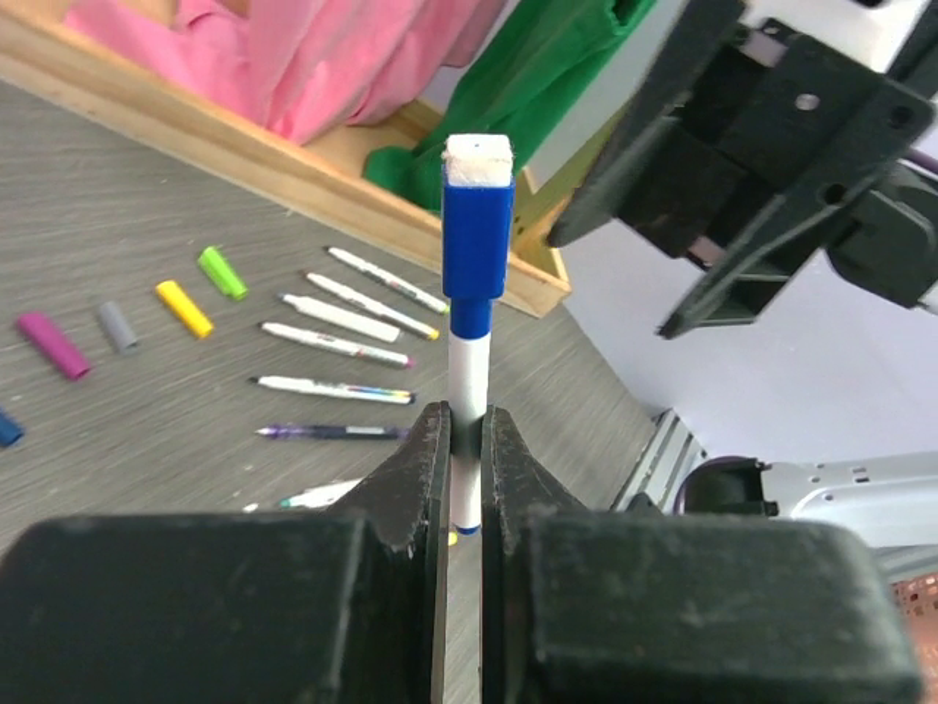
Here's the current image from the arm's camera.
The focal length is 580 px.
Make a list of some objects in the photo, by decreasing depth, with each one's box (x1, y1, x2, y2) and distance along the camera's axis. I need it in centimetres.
1. white marker: [325, 246, 450, 314]; 50.8 cm
2. white marker: [302, 273, 440, 340]; 48.1 cm
3. wooden box: [0, 0, 570, 317]; 48.1 cm
4. pink cloth: [66, 0, 506, 142]; 45.0 cm
5. green cloth: [363, 0, 655, 213]; 44.7 cm
6. white marker: [278, 293, 400, 343]; 44.2 cm
7. white marker: [259, 323, 413, 368]; 42.7 cm
8. green marker cap: [198, 246, 248, 301]; 40.3 cm
9. white marker: [249, 375, 416, 405]; 39.7 cm
10. purple pen: [255, 424, 407, 440]; 36.8 cm
11. yellow marker cap: [155, 280, 214, 339]; 36.7 cm
12. gray marker cap: [98, 301, 139, 353]; 33.3 cm
13. purple marker cap: [16, 311, 91, 380]; 30.2 cm
14. blue marker cap: [0, 411, 25, 447]; 26.9 cm
15. blue marker cap: [443, 135, 514, 340]; 9.9 cm

